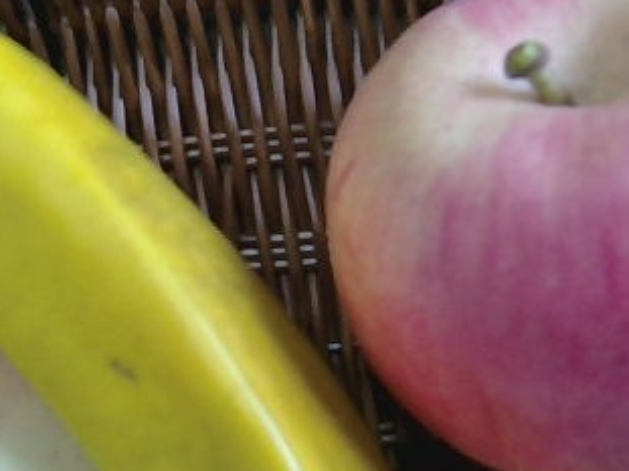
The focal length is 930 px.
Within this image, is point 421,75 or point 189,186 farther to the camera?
point 189,186

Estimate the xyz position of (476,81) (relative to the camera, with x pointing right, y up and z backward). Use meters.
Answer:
(0.023, 0.022, -0.135)

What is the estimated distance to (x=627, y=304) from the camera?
0.12 m

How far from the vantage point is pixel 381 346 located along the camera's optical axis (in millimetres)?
141

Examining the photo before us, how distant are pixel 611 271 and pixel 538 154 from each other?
0.02 m

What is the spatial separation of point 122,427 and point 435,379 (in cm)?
4.6

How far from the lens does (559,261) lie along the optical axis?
0.12m

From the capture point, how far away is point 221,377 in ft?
0.37

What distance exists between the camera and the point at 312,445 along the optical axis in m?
0.11

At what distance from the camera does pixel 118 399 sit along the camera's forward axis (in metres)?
0.12

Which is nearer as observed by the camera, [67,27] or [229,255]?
[229,255]

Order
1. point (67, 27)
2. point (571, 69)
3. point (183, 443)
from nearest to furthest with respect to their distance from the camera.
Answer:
1. point (183, 443)
2. point (571, 69)
3. point (67, 27)

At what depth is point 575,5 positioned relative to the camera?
0.14 meters

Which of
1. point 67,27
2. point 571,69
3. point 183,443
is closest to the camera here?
point 183,443

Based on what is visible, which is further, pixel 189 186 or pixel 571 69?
pixel 189 186

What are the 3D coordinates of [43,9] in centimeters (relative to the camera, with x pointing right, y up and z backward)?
(-5.5, 4.6, -18.6)

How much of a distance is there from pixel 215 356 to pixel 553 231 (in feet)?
0.15

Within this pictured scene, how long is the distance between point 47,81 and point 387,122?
0.05 metres

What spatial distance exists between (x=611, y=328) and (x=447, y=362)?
22 millimetres

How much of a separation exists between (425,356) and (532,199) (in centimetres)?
2.7

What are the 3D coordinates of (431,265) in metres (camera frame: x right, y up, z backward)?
(0.016, -0.004, -0.128)

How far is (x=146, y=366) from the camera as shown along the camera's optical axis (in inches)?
4.47

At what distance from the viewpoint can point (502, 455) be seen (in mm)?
142
